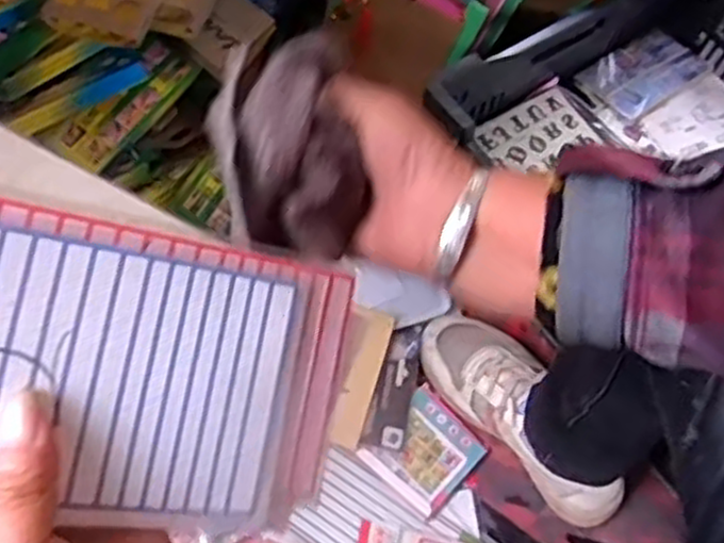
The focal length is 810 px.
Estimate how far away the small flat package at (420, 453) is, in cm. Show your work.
Edge pixels: (364, 445), (436, 514)
Actual size ≈ 9.7 cm
Apparent size = √((436 - 364)² + (514 - 445)²) = 100 px
Depth = focal length × actual size / apparent size = 810 × 9.7 / 100 = 78.6 cm
